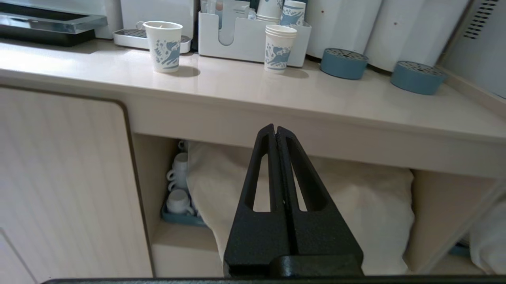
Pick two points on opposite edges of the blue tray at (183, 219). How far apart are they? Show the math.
Physical span: about 13.8 cm
Edge pixels: (161, 211), (202, 227)
Span in the image = sqrt((202 - 161)^2 + (227 - 211)^2) = 44 px
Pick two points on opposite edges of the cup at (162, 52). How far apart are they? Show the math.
Physical span: about 10.8 cm
Edge pixels: (162, 21), (162, 72)
Span in the image = 72 - 21 = 51 px
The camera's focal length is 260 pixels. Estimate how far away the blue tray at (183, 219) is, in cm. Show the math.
Depth = focal length * physical span / span in the image = 260 * 13.8 / 44 = 81.5 cm
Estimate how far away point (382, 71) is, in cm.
79.1
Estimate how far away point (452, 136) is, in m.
0.50
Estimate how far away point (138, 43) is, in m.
0.65
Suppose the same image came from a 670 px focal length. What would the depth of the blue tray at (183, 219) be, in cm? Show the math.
Depth = focal length * physical span / span in the image = 670 * 13.8 / 44 = 210.1 cm
